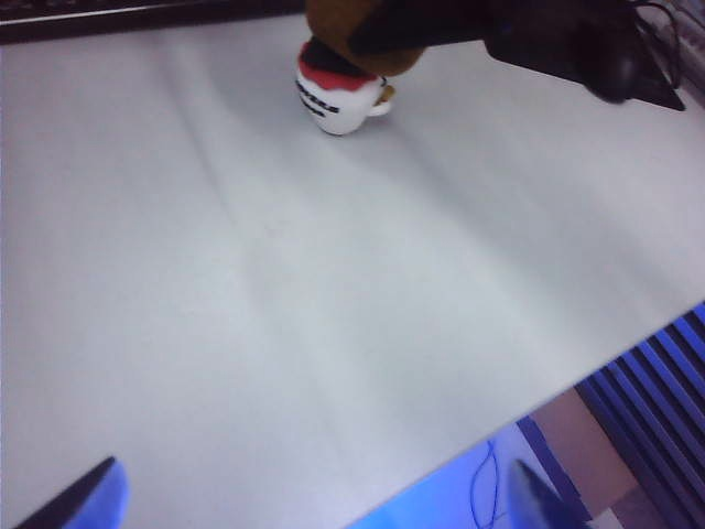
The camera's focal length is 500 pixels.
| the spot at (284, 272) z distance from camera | 10 in. |
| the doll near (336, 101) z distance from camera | 12 in. |
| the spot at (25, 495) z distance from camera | 7 in. |
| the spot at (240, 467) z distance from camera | 8 in. |
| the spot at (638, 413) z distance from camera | 42 in. |
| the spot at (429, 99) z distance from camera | 16 in. |
